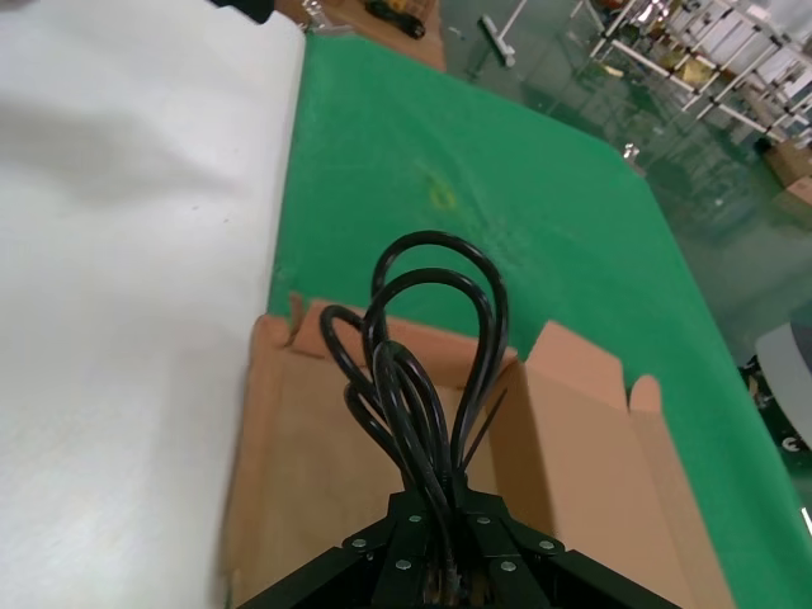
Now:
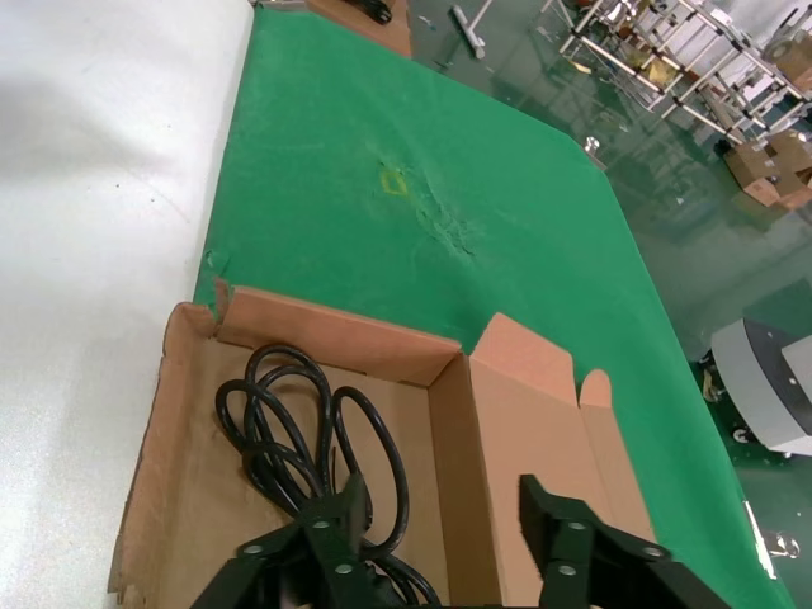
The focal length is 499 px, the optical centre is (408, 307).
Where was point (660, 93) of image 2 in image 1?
[695, 93]
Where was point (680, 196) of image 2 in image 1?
[719, 197]
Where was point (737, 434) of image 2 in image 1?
[787, 442]
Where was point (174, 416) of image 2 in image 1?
[261, 419]
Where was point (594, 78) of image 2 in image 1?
[626, 80]
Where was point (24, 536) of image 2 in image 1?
[138, 525]
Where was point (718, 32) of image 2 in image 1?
[756, 28]
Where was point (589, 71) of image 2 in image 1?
[620, 74]
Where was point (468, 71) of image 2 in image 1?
[498, 80]
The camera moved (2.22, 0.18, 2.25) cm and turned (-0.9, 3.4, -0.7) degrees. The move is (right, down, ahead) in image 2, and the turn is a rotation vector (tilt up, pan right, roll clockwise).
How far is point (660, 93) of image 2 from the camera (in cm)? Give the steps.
Same point in image 1: (695, 93)
Lens distortion: small
Without the rotation = (695, 93) rotated by (0.9, -3.4, 0.7) degrees = (661, 94)
Parallax in x = 661 − 660 = 1 px, too small to triangulate
Depth by eye ≈ 413.7 cm
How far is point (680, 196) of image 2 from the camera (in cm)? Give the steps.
Same point in image 1: (719, 197)
Lens distortion: small
Without the rotation = (719, 197) rotated by (0.9, -3.4, 0.7) degrees = (682, 196)
Parallax in x = 682 − 680 = 2 px, too small to triangulate
Depth by eye ≈ 340.0 cm
